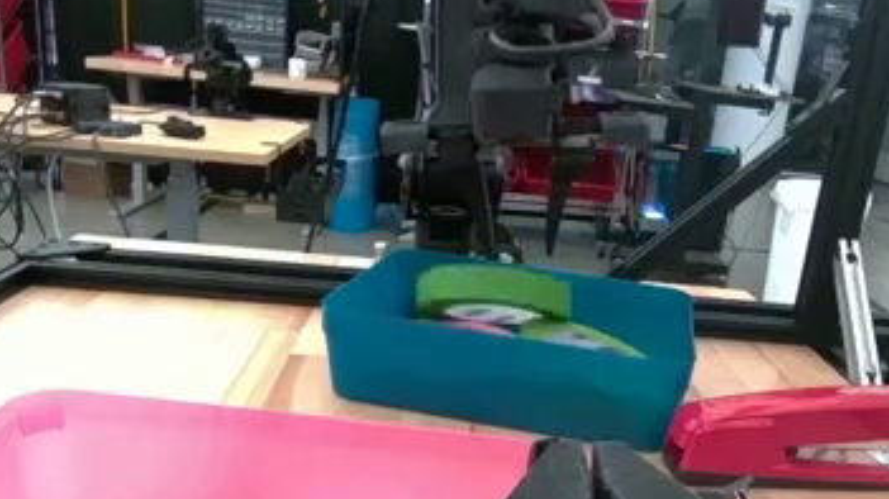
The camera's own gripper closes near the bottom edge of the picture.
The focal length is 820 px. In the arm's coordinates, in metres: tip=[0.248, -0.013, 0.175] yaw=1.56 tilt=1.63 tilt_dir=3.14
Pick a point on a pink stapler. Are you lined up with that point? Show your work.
Pink stapler: pixel (811, 436)
Where the gripper would land if lowered vertically: below the image
Error right in the image ~ 0.185 m
Error up in the image ~ 0.369 m
Image right, in the arm's axes = (cos(yaw), sin(yaw)) = (cos(1.56), sin(1.56)) = (0.011, 1.000)
Image up, in the arm's axes = (-sin(yaw), cos(yaw)) = (-1.000, 0.011)
Move = error right * image right + error up * image up = 0.185 * (0.011, 1.000) + 0.369 * (-1.000, 0.011) = (-0.367, 0.189) m
New position = tip + move = (0.248, -0.013) + (-0.367, 0.189) = (-0.119, 0.176) m
Distance to move = sqrt((-0.367)**2 + 0.189**2) = 0.413 m
Lined up (within 0.02 m)? 0.413 >= 0.02, so no
